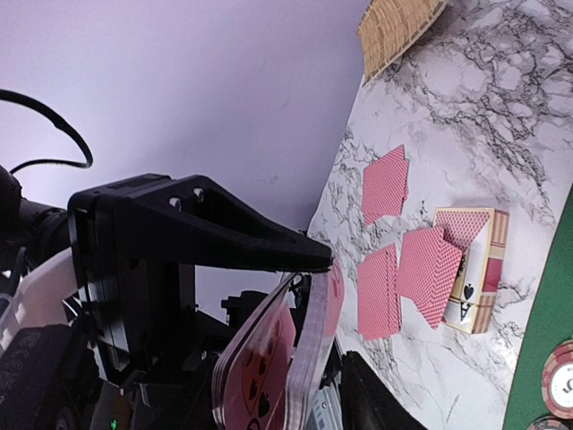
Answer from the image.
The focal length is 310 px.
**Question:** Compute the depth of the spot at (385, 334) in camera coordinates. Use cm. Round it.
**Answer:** Roughly 30 centimeters.

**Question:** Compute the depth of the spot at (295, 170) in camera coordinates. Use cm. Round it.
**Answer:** Roughly 57 centimeters.

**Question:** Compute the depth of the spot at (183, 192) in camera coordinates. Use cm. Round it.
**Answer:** Roughly 12 centimeters.

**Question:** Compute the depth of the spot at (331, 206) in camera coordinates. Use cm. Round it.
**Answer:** Roughly 50 centimeters.

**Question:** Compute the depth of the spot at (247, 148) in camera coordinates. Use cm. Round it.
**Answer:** Roughly 54 centimeters.

